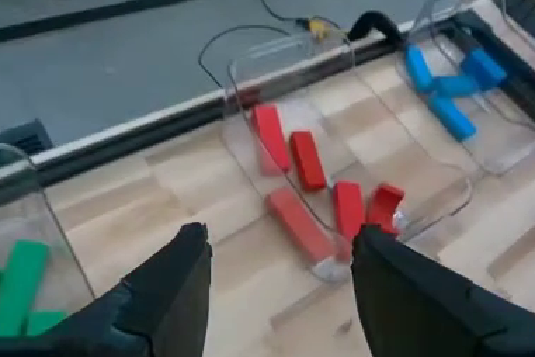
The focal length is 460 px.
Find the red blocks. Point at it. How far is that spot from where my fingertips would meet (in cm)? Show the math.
Where the fingertips would meet: at (283, 244), depth ~ 11.0 cm
Red blocks: at (308, 159), depth ~ 54.0 cm
Ahead = object depth - fingertip depth = 54.0 - 11.0 = 43.0 cm
Right of the fingertips ~ 6.9 cm
Down from the fingertips ~ -2.5 cm
Straight-line distance = sqrt(ahead**2 + right**2 + down**2) = sqrt(43.0**2 + 6.9**2 + (-2.5)**2) = 43.6 cm
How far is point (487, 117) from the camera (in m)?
0.681
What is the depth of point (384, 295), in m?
0.085
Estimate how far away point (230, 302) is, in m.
0.447
